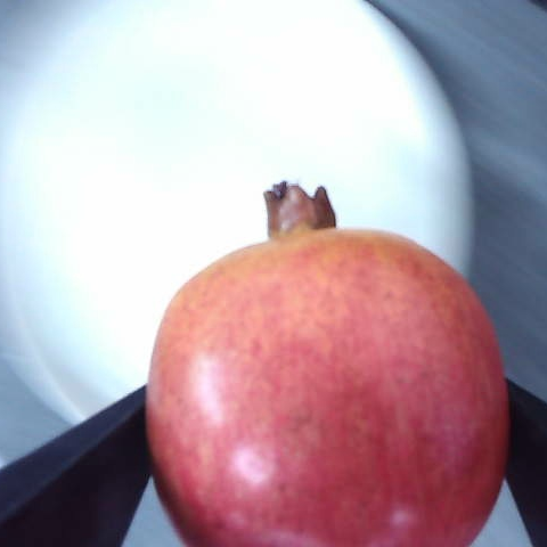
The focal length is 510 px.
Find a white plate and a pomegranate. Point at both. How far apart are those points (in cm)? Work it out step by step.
White plate: at (161, 113), depth ≈ 23.5 cm
Pomegranate: at (328, 388), depth ≈ 8.3 cm
Difference across the image ≈ 11.8 cm
Depth difference = 23.5 - 8.3 = 15.2 cm
Distance = sqrt(difference across the image^2 + depth difference^2) = sqrt(11.8^2 + 15.2^2) = 19.2 cm
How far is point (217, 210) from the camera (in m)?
0.227
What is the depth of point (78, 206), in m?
0.243
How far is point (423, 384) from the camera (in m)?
0.086
